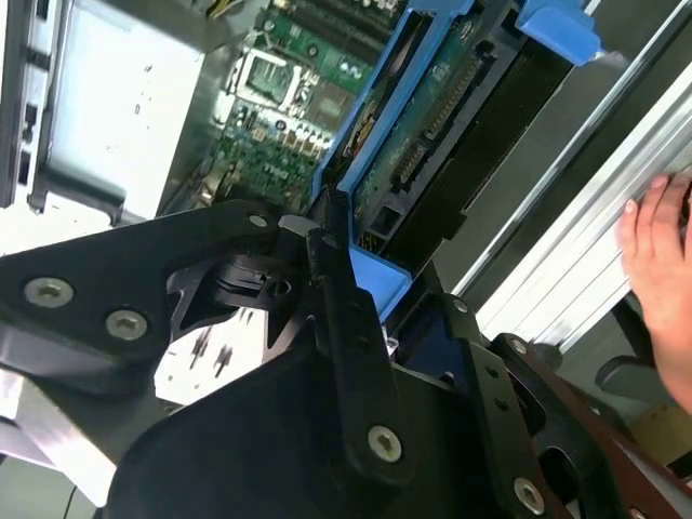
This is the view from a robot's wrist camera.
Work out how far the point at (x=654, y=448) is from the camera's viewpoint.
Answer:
179.0cm from the camera.
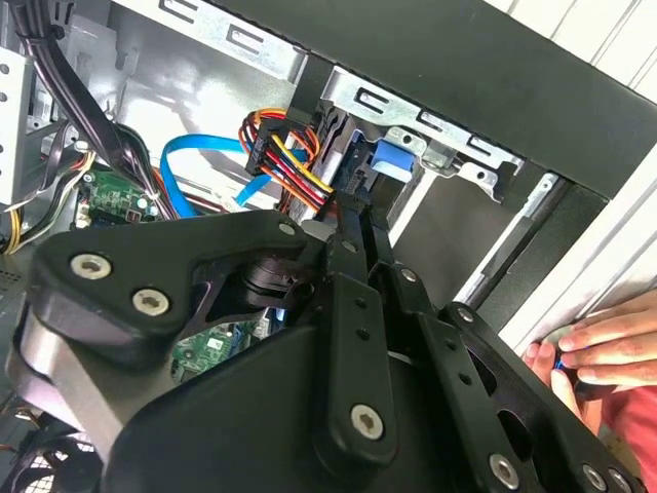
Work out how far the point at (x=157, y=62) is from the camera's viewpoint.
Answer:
28.7cm from the camera.
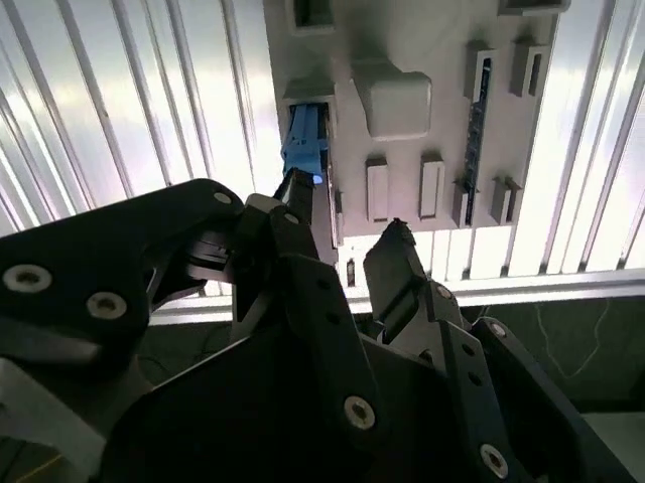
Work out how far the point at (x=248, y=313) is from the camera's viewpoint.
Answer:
10.1cm from the camera.
